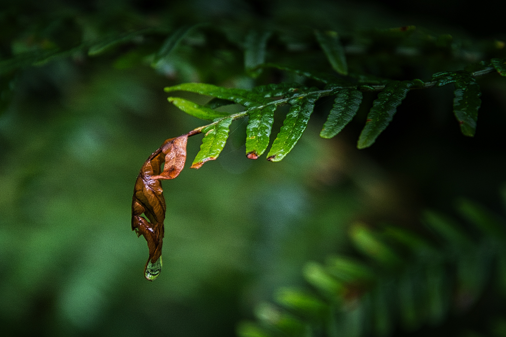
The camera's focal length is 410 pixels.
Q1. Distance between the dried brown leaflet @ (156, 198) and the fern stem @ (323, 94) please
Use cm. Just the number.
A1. 4.6

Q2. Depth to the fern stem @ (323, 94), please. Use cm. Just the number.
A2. 9.8

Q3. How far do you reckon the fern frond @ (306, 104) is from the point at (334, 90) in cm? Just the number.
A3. 0.8

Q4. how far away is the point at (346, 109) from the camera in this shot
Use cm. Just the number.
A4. 9.0

